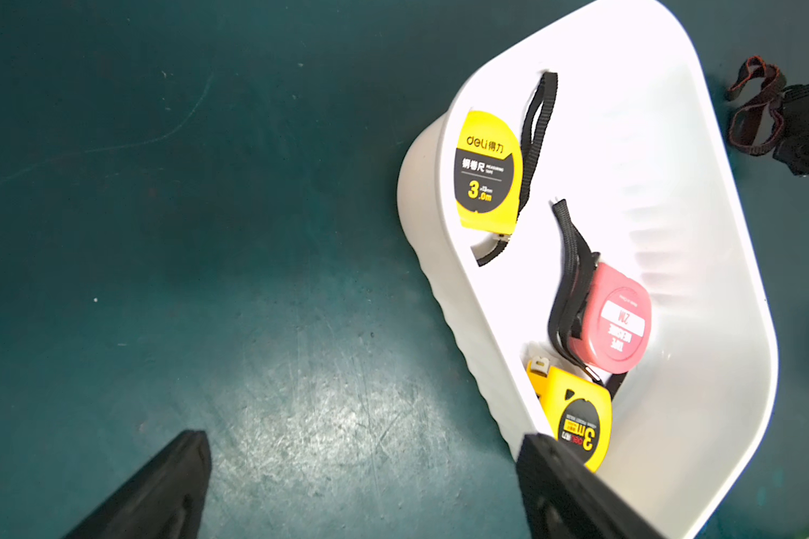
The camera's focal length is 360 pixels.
Prompt: Horizontal and vertical move so the jaws point at the overexposed storage box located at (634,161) (millimetres)? Reply in plain English.
Response: Along its own axes, the gripper should go toward the overexposed storage box by 159mm right and 36mm up.

Prompt: What vertical correction in the tool frame aligns the tool tip with the red strap (millimetres)? Reply in plain English.
Response: From the hand camera's perspective, the red strap is offset from the gripper centerline by 45mm up.

Prompt: how far left right up down to get on the black round label located at (484,175)
Answer in millimetres. Reply in plain English.
Response: Aiming the tool tip at the black round label located at (484,175) without moving forward requires 57mm right and 40mm up.

Prompt: Would moving the gripper 71mm in its pointing direction leave it still before the black round label located at (484,175)? Return a boolean.
Response: true

Prompt: Before grasping the red strap, does the gripper need to go left? Return a boolean.
Response: false

Prompt: With 110mm more along my pointing direction, would I still be short of the overexposed storage box? Return a boolean.
Response: true

